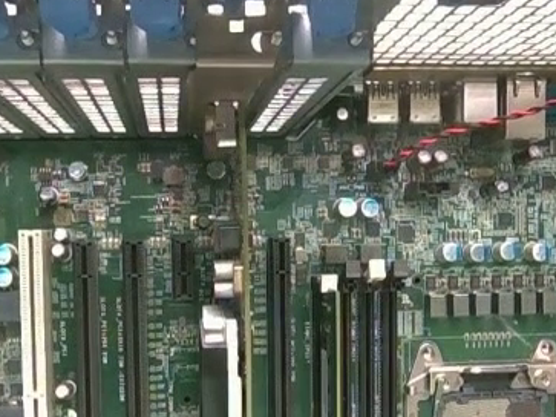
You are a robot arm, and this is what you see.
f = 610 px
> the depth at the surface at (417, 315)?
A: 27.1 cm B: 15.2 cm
A
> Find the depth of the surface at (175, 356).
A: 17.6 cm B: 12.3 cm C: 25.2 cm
C
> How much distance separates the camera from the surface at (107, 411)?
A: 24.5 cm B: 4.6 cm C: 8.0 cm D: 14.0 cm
A
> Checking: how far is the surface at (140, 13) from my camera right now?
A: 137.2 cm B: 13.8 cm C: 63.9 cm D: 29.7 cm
B
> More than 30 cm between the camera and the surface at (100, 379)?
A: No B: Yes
A
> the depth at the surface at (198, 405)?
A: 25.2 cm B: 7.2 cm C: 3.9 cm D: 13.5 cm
A
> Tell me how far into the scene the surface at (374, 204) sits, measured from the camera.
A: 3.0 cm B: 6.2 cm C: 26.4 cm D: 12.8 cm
C
